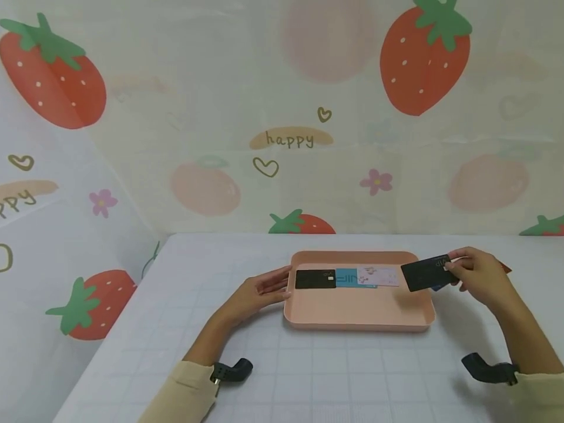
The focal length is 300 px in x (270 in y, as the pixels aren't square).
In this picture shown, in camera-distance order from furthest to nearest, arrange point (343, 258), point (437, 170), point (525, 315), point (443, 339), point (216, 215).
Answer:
point (216, 215) > point (343, 258) > point (437, 170) > point (443, 339) > point (525, 315)

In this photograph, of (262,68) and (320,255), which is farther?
(320,255)

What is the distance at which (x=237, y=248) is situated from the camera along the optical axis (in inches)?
29.69

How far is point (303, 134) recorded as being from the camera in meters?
0.574

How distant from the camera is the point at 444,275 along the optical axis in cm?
50.9

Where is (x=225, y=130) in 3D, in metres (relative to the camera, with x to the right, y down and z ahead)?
(-0.108, -0.174, 0.599)

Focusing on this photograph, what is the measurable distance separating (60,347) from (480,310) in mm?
777

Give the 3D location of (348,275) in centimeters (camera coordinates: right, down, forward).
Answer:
(14.4, 15.4, 64.2)

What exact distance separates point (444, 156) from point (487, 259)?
0.803 feet

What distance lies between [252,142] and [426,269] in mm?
421

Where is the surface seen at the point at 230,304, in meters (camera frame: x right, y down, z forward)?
(-0.090, 0.184, 0.548)

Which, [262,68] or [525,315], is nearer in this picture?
[525,315]

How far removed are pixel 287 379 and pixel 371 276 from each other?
0.274 metres

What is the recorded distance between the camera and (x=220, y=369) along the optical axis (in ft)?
1.587

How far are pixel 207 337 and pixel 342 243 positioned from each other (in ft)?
1.175

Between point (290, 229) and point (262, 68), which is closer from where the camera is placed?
point (262, 68)

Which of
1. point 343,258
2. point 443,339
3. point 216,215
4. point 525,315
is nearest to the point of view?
point 525,315

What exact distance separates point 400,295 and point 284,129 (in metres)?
0.427

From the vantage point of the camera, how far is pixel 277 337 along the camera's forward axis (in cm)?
55.1

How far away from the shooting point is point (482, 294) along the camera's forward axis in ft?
1.336

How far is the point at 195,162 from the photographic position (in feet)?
2.159

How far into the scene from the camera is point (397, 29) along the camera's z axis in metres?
0.443

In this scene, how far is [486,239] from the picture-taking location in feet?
2.201
